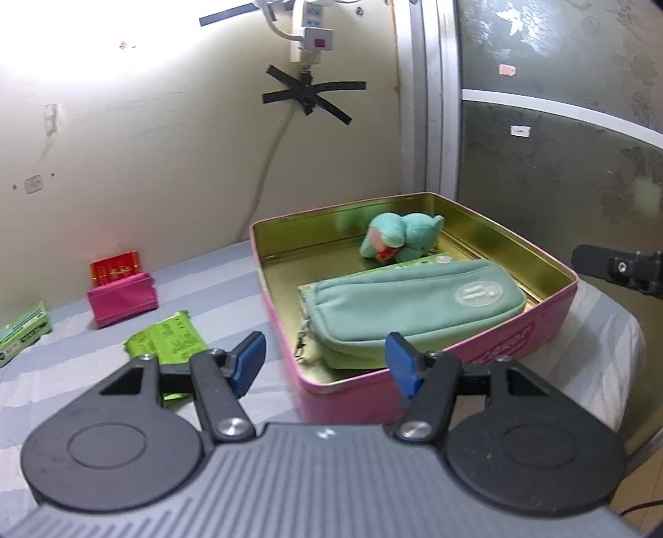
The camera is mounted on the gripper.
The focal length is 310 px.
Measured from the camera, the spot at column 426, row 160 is 686mm away.
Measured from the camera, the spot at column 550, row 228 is 453mm away.
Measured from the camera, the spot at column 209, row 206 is 502mm away.
